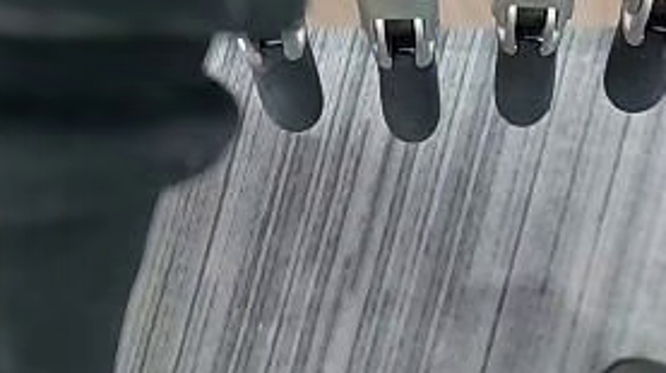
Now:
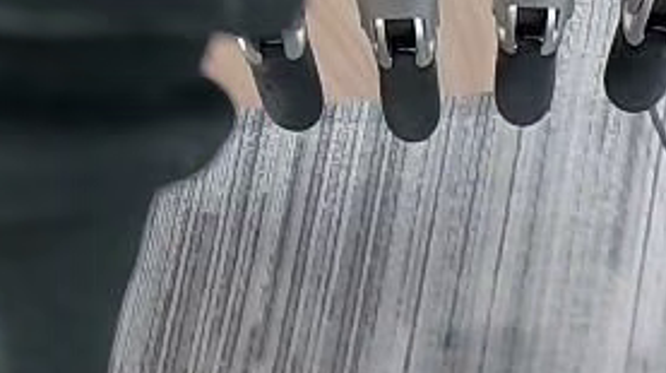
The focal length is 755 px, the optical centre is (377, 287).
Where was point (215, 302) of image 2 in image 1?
[311, 228]
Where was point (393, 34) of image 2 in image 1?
on the gripper
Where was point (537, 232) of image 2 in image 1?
[648, 182]
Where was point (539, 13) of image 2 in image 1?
on the gripper
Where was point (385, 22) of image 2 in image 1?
on the gripper
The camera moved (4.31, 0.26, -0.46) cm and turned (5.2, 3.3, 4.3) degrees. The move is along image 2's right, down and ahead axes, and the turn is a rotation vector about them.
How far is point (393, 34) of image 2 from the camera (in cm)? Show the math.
In image 1: it moves with the camera, so can't triangulate
Depth by eye ≈ 18.1 cm
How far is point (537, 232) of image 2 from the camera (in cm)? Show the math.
In image 1: (648, 182)
Lens distortion: small
Corrected for the turn = (648, 182) rotated by (-5.2, -3.3, -4.3) degrees = (592, 235)
Disparity in x = 592 − 537 = 55 px
Pixels from centre = 592 − 377 = 215 px
Depth = (focal length × move right − pixels from centre × move ahead) ÷ disparity = (755 × 4.31 − 215 × (-0.46)) ÷ 55 = (3254.05 − (-98.9)) ÷ 55 = 3352.95 ÷ 55 = 61.0 cm
